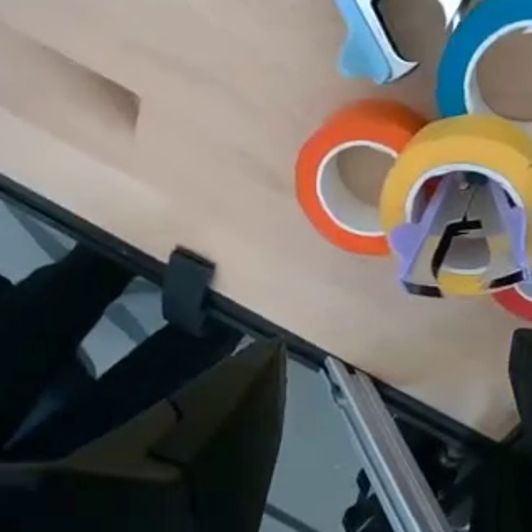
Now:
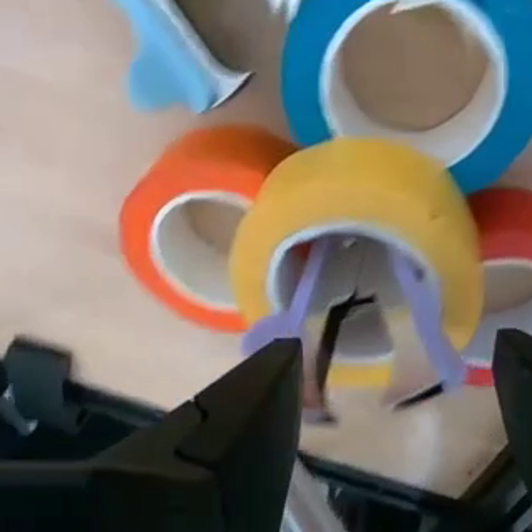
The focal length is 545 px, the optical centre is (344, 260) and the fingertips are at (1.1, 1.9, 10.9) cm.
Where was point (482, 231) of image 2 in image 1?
out of view
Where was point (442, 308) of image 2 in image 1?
[526, 229]
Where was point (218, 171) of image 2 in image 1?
[380, 128]
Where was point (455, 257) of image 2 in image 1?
out of view
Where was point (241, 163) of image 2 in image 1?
[397, 125]
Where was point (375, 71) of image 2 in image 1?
[500, 75]
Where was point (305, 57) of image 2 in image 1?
[457, 58]
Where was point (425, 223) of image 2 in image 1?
[523, 169]
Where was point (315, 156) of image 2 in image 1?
[453, 122]
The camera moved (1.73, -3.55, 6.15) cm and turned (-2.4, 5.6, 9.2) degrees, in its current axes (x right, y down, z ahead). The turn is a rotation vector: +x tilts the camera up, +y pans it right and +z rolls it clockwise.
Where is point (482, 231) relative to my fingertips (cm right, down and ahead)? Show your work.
Same point in image 1: out of view, so can't triangulate
Depth by eye: about 14.4 cm
Right of the camera = (x - centre x) * depth / focal length = (482 - 344) * 14.4 / 545 = 3.6 cm
Down from the camera = (y - centre y) * depth / focal length = (231 - 260) * 14.4 / 545 = -0.8 cm
Offset = (right, down, depth) - fingertips = (3.6, -0.8, 14.4) - (1.1, 1.9, 10.9) = (2.5, -2.7, 3.5) cm
If I closed now, would that point be between the fingertips? no
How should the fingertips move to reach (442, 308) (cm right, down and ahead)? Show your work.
Same point in image 1: (526, 229)
Lens distortion: small
With the camera's turn undone = (526, 229) rotated by (2.4, -5.6, -9.2) degrees = (460, 183)
Disparity in y = 183 - 308 = -125 px
Pixels from centre = 183 - 260 = -77 px
Depth = (focal length * move down - pixels from centre * move ahead) / disparity = (545 * (-3.55) - (-77) * 6.15) / (-125) = (-1934.75 - (-473.55)) / (-125) = -1461.2 / (-125) = 11.7 cm
Right of the camera = (x - centre x) * depth / focal length = (442 - 344) * 11.7 / 545 = 2.1 cm
Down from the camera = (y - centre y) * depth / focal length = (308 - 260) * 11.7 / 545 = 1.0 cm
Offset = (right, down, depth) - fingertips = (2.1, 1.0, 11.7) - (1.1, 1.9, 10.9) = (1.0, -0.9, 0.8) cm
If I closed now, would that point be between the fingertips? maybe
